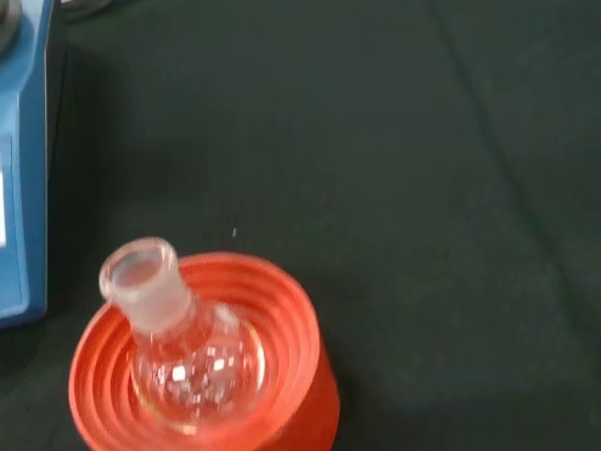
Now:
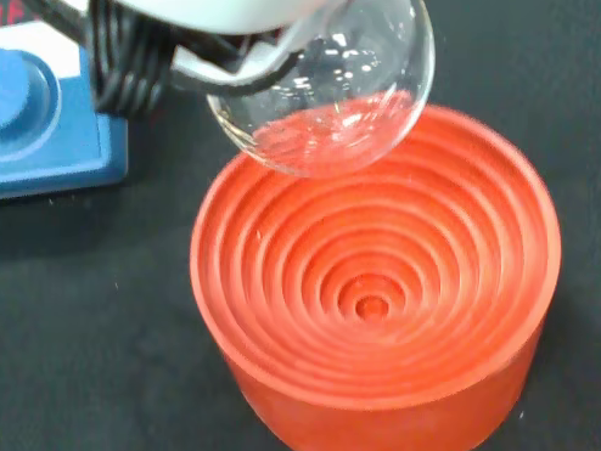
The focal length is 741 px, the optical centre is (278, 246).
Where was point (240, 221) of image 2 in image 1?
[111, 350]
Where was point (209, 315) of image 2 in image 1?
[81, 417]
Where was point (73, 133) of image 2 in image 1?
[1, 286]
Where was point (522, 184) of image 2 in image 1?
[300, 305]
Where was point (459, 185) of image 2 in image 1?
[265, 307]
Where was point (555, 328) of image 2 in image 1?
[354, 406]
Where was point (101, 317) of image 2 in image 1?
[24, 426]
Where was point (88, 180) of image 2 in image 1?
[14, 320]
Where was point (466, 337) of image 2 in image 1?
[262, 417]
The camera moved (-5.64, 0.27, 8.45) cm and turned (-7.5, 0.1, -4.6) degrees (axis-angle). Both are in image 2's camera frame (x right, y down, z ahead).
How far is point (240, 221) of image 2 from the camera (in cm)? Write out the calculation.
Match in image 1: (111, 350)
Lens distortion: small
Without the rotation = (111, 350) rotated by (7.5, -0.1, 4.6) degrees = (107, 239)
Shift in x = 107 - 240 = -133 px
Pixels from centre = 107 - 278 = -171 px
Depth = (focal length * move right - pixels from centre * move ahead) / shift = (741 * (-5.64) - (-171) * 8.45) / (-133) = (-4179.24 - (-1444.95)) / (-133) = -2734.29 / (-133) = 20.6 cm
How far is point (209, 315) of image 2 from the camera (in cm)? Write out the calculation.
Match in image 1: (81, 417)
Lens distortion: small
Without the rotation = (81, 417) rotated by (7.5, -0.1, 4.6) degrees = (75, 301)
Shift in x = 75 - 209 = -134 px
Pixels from centre = 75 - 278 = -203 px
Depth = (focal length * move right - pixels from centre * move ahead) / shift = (741 * (-5.64) - (-203) * 8.45) / (-134) = (-4179.24 - (-1715.35)) / (-134) = -2463.89 / (-134) = 18.4 cm
